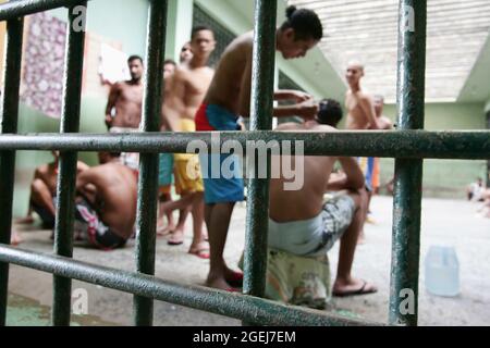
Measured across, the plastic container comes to 0.18 m.
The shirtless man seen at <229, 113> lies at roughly 2.89 m from the camera.
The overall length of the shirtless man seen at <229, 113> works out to 1.50 m.
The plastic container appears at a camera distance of 2.87 m.
